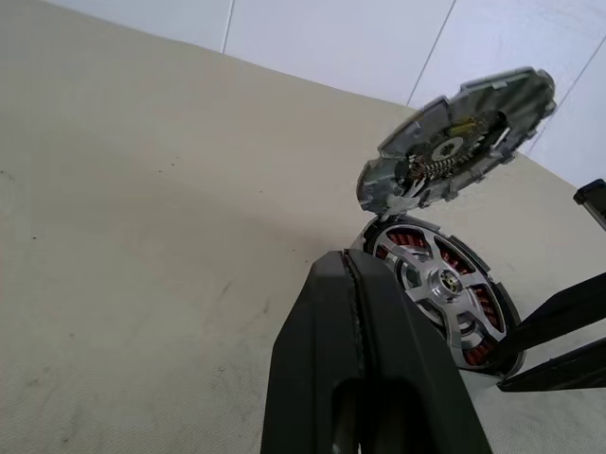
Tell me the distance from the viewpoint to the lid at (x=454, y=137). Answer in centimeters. 14.3 centimeters
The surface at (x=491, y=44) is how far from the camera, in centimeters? 76.4 centimeters
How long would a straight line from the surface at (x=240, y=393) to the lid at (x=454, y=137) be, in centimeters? 12.8 centimeters
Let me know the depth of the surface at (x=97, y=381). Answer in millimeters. 125 millimeters
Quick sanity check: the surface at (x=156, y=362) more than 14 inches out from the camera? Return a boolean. False
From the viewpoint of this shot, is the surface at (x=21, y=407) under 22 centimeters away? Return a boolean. True
